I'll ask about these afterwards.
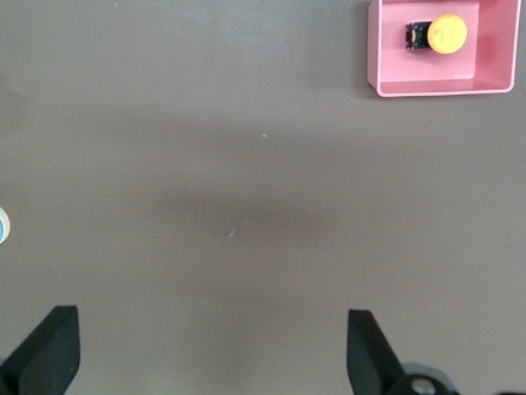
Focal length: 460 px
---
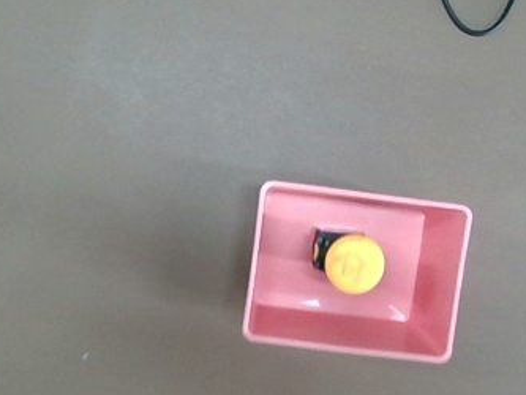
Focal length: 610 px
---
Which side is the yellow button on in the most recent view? right
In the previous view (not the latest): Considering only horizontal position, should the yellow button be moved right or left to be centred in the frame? left
